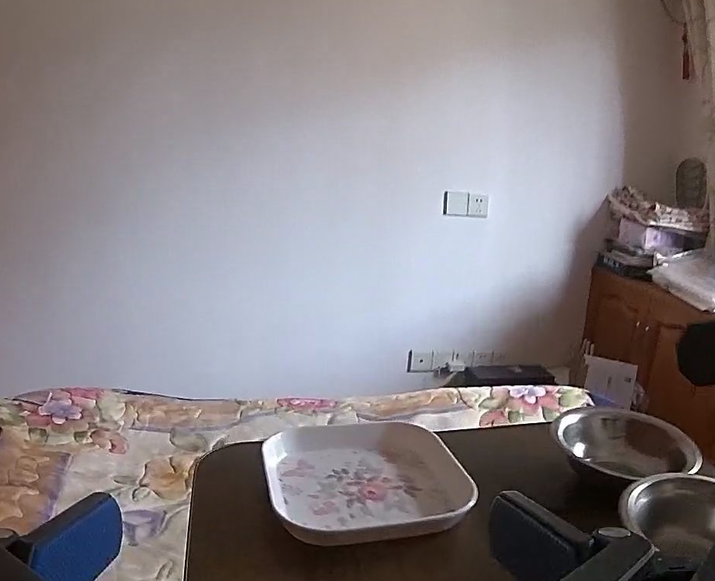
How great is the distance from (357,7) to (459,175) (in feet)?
2.214

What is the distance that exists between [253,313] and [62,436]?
0.996 meters

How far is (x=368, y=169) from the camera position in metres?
1.893

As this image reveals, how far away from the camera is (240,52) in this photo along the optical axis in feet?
5.658

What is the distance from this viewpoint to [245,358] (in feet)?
6.416

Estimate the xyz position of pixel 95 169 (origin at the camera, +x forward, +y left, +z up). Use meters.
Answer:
(1.714, 0.843, 0.419)

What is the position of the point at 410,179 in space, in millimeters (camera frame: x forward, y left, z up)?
(1926, -181, 378)

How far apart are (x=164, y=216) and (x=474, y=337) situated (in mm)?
1183

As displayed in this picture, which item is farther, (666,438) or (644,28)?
(644,28)

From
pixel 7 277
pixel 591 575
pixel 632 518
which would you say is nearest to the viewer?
pixel 591 575

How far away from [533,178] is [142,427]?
157.9 centimetres

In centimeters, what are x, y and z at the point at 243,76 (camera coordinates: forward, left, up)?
(174.4, 35.5, 70.1)

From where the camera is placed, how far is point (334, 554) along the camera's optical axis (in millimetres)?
337

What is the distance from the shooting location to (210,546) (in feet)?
1.098

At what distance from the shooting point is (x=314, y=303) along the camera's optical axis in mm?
1960

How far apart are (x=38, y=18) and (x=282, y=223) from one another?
112.2cm

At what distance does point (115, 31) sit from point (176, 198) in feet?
2.022

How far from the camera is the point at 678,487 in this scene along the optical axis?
34.7 cm

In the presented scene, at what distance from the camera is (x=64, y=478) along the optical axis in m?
0.842

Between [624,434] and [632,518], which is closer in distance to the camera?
[632,518]

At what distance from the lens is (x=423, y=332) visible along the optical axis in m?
2.060

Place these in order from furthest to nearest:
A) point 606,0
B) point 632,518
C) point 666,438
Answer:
point 606,0 > point 666,438 > point 632,518
